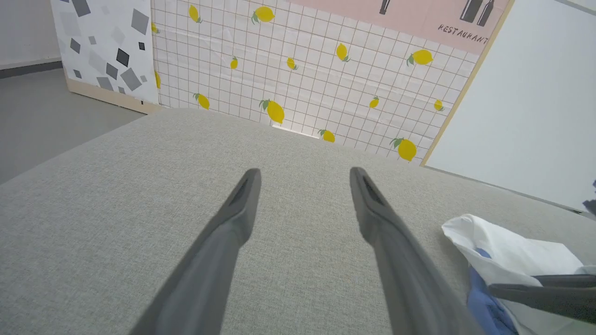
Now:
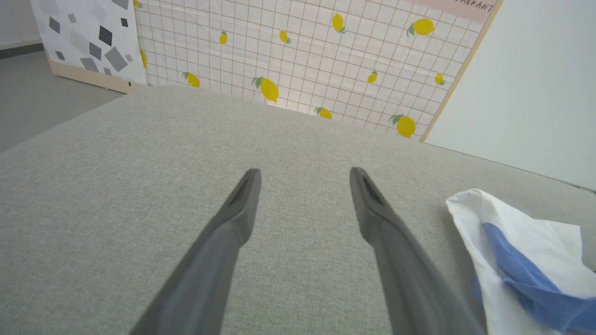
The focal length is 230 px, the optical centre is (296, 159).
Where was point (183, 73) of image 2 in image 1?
[194, 94]
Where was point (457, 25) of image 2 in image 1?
[454, 56]
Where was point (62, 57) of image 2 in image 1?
[79, 76]
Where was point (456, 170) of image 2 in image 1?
[454, 195]
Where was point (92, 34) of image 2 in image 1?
[110, 55]
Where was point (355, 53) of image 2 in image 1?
[358, 80]
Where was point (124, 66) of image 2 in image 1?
[138, 86]
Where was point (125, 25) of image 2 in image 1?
[143, 48]
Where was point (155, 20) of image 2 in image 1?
[171, 45]
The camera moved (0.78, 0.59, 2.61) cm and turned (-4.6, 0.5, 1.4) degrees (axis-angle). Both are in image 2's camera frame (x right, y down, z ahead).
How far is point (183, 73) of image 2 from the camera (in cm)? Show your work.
In image 1: (194, 94)
Lens distortion: small
With the camera's turn undone = (194, 94) rotated by (4.6, -0.5, -1.4) degrees = (187, 76)
Shift in x = 187 − 183 = 4 px, too small to triangulate
Depth by eye ≈ 101.5 cm
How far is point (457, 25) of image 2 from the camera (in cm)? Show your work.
In image 1: (454, 56)
Lens distortion: too large to triangulate
Depth by eye ≈ 74.7 cm
